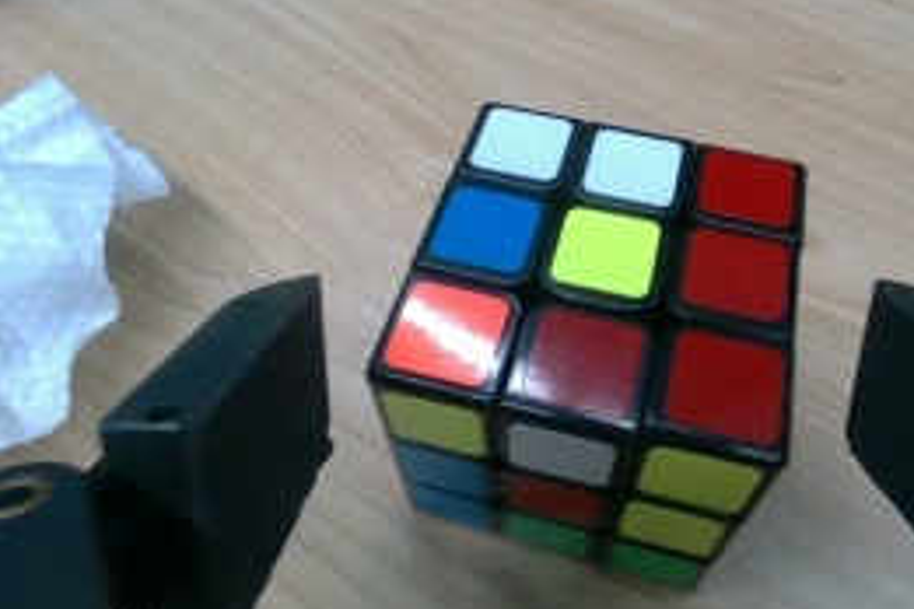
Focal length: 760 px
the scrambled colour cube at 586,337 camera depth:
9 cm
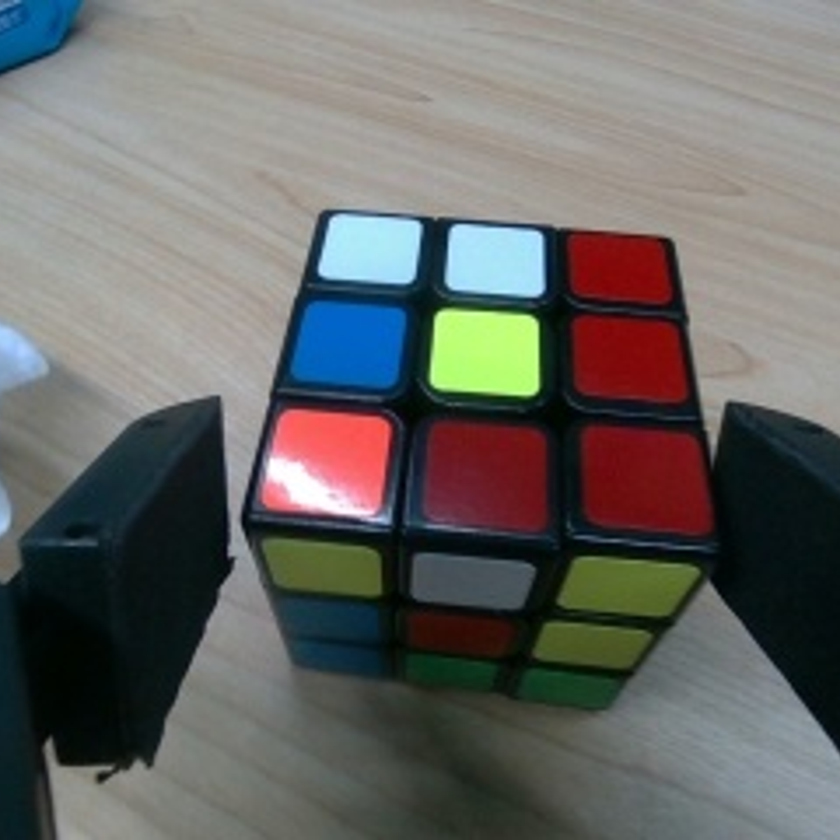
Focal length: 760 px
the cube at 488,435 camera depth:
9 cm
